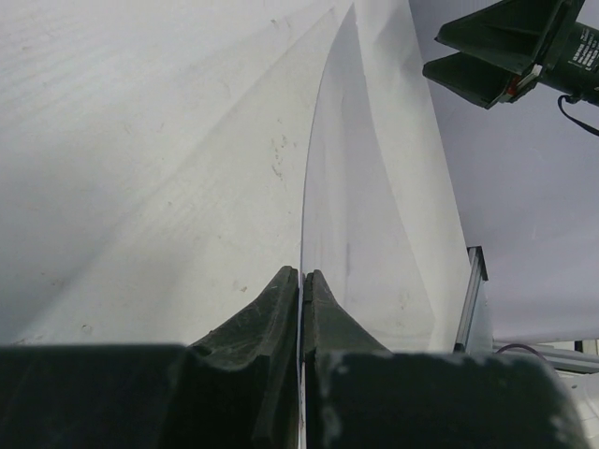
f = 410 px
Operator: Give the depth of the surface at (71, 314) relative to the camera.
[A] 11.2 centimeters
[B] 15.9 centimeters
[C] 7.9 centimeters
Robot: B
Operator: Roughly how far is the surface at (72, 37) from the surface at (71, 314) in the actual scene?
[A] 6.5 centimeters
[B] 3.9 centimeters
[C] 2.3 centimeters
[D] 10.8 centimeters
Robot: D
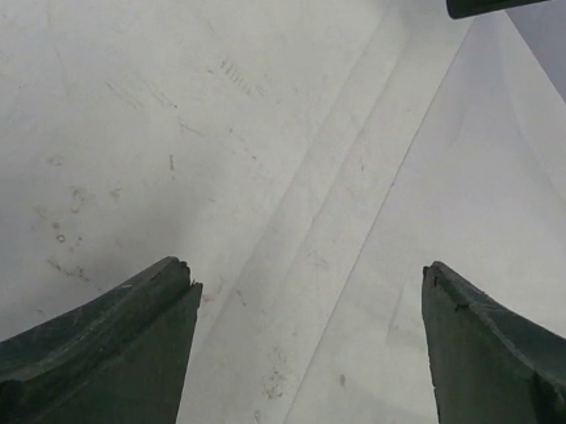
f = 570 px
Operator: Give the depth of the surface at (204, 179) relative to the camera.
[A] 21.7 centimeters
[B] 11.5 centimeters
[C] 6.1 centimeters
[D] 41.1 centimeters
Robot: A
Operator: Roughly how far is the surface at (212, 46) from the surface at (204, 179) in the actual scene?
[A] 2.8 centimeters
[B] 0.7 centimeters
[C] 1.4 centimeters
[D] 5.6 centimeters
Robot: D
